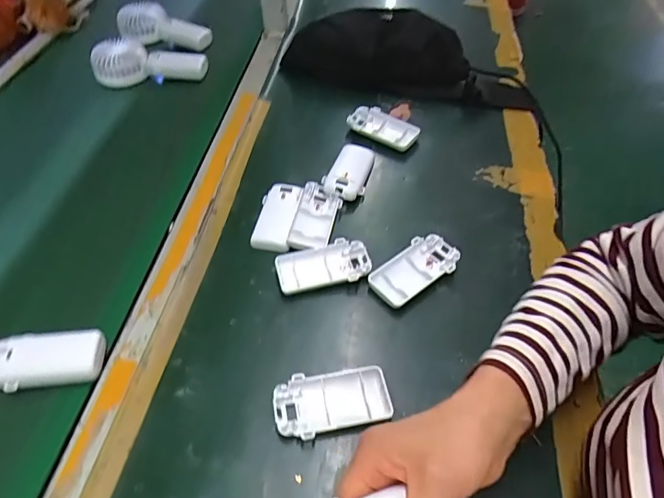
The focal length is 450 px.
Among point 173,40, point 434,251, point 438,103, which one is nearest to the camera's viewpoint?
point 434,251

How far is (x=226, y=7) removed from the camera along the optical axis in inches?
31.43

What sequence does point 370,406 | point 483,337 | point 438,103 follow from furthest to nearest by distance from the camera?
point 438,103, point 483,337, point 370,406

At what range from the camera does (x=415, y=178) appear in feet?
1.887

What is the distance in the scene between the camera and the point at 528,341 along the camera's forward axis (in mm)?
306

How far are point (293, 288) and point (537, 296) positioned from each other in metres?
0.216

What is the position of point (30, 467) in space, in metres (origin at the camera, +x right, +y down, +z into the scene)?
(-0.291, 0.211, 0.416)

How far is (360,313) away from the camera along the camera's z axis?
0.437m

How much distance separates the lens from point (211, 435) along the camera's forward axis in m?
0.363

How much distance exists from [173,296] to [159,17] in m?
0.620

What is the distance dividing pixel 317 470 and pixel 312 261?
20.1cm

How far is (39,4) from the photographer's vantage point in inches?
33.11

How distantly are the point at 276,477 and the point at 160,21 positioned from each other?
2.648 ft

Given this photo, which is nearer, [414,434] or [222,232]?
[414,434]

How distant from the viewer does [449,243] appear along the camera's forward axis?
1.584 feet

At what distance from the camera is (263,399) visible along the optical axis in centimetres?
38.4

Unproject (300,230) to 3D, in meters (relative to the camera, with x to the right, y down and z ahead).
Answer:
(-0.035, -0.020, 0.492)

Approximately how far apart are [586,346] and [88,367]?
0.405 metres

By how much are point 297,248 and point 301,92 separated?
37.1 cm

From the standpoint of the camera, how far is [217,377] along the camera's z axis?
15.59 inches

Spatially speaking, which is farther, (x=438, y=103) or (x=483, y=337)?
(x=438, y=103)

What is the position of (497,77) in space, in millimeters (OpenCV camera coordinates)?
(250, -259, 698)

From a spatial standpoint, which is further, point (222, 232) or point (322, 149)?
point (322, 149)
